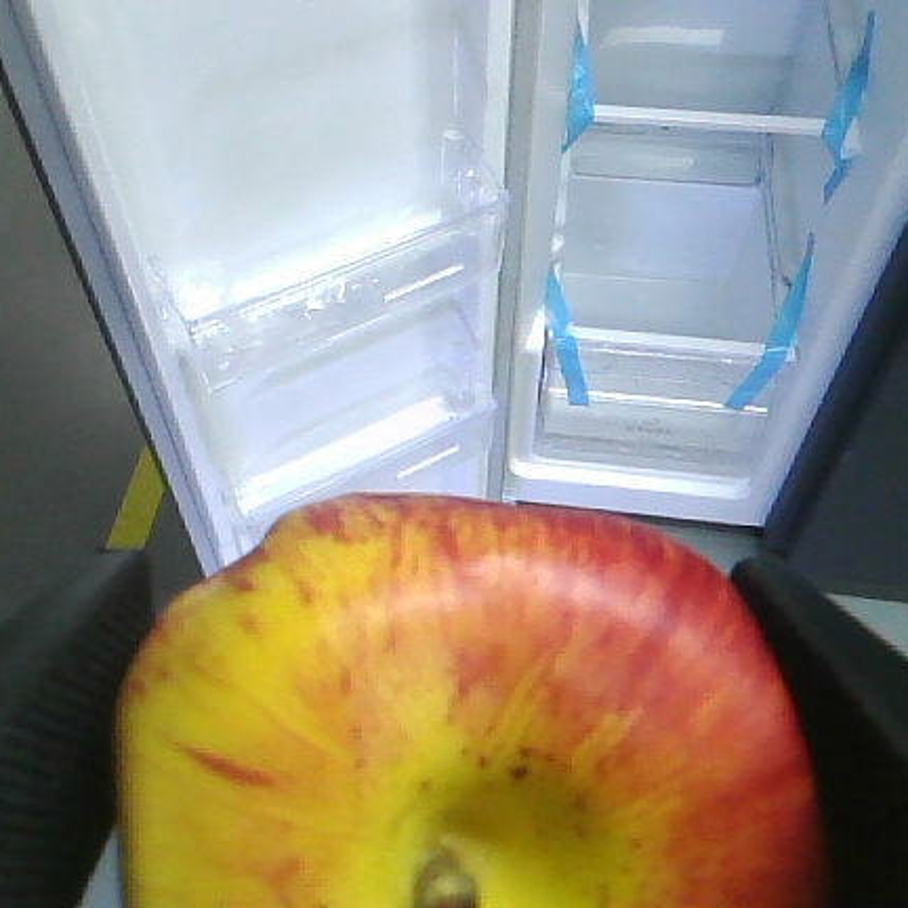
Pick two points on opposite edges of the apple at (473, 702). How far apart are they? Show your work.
True size ≈ 6.7 cm
Opposite edges: (122, 702), (789, 702)
Apparent size = 789 − 122 = 667 px
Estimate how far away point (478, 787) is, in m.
0.091
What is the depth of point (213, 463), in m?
0.832
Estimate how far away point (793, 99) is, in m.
1.121
